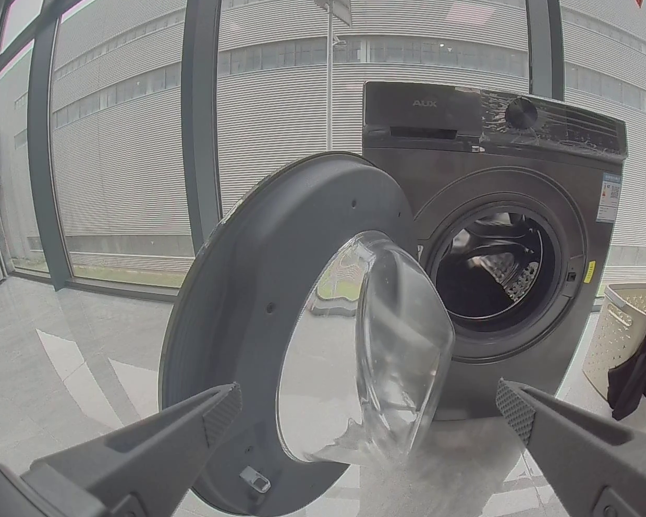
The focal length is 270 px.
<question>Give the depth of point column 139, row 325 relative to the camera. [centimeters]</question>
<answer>Point column 139, row 325 sits about 124.4 cm away.</answer>
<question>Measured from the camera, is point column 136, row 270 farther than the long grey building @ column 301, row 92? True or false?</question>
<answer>True.</answer>
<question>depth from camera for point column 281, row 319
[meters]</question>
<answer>About 0.203 m.</answer>
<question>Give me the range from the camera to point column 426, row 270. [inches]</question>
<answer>The depth is 20.5 in.</answer>
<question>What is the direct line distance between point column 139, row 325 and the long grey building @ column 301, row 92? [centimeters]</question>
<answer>Looks like 133.8 cm.</answer>
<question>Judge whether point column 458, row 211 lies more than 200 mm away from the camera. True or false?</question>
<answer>True.</answer>
